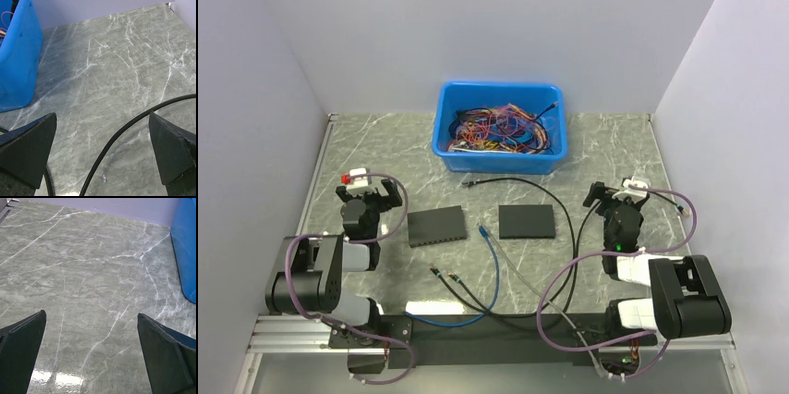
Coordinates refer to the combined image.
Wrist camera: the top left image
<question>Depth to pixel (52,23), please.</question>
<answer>46.9 centimeters</answer>
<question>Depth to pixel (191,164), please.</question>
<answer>7.1 centimeters</answer>
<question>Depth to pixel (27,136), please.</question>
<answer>9.9 centimeters</answer>
